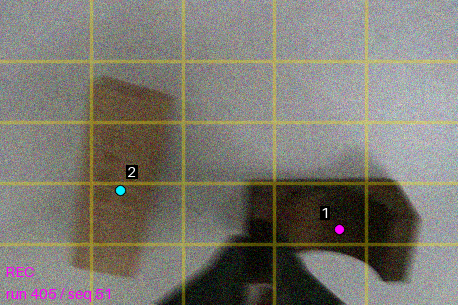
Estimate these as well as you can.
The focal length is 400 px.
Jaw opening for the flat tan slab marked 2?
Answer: 2.5 cm
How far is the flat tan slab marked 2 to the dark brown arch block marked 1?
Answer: 8.4 cm
